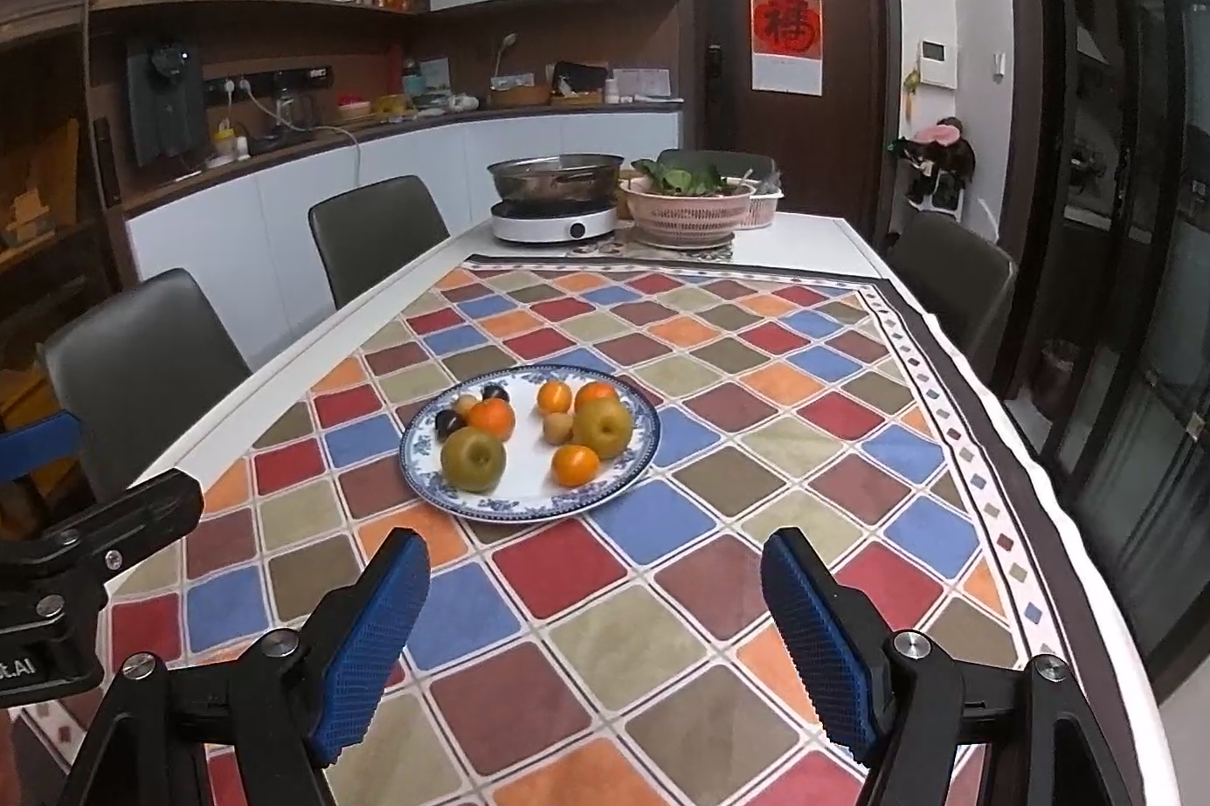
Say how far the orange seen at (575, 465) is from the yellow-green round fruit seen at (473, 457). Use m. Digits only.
0.074
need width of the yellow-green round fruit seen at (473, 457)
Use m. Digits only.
0.048
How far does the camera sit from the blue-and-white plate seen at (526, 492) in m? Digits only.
0.391
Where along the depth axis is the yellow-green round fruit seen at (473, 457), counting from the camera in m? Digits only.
0.377
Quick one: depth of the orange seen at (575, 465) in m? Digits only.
0.388
